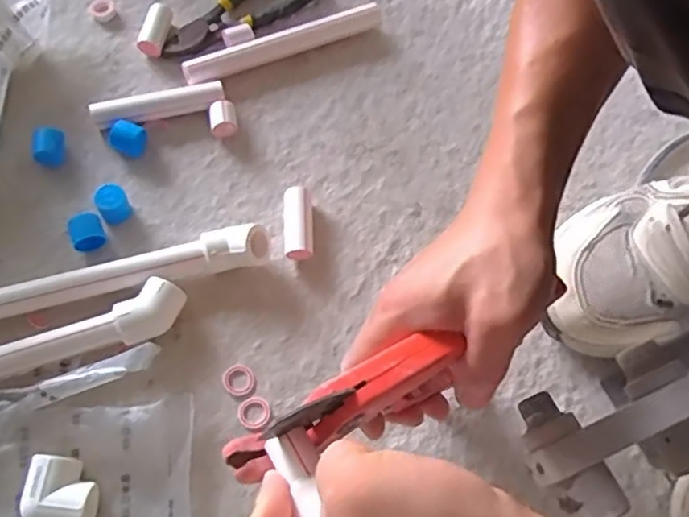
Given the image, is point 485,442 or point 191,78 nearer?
point 485,442

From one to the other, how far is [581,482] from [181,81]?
420mm

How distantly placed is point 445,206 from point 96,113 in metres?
0.279

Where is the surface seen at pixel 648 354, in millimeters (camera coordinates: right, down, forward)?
(178, 56, 388)

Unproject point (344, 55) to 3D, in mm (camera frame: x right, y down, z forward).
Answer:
(0, -179, 568)

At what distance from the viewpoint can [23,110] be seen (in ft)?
1.579

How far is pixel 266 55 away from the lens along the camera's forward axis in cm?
54.2

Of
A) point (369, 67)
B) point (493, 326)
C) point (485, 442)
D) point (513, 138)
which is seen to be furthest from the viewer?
point (369, 67)

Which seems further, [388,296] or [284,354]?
[284,354]

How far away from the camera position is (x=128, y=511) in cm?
39.2

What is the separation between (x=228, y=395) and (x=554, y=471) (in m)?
0.207

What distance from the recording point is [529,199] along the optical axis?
1.116 feet

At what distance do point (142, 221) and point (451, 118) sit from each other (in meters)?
0.267

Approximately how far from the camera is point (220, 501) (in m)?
0.397

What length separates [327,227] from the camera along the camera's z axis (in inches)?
19.32

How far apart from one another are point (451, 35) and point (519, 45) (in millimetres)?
242

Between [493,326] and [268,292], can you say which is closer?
[493,326]

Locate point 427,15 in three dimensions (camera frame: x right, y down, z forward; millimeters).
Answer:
(76, -223, 598)

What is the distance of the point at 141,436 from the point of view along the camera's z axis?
40.7 centimetres

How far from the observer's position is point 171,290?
426 millimetres

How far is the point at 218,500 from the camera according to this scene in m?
0.396

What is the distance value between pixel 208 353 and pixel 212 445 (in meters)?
0.062

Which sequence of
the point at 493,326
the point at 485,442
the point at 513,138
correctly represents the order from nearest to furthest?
the point at 493,326 < the point at 513,138 < the point at 485,442
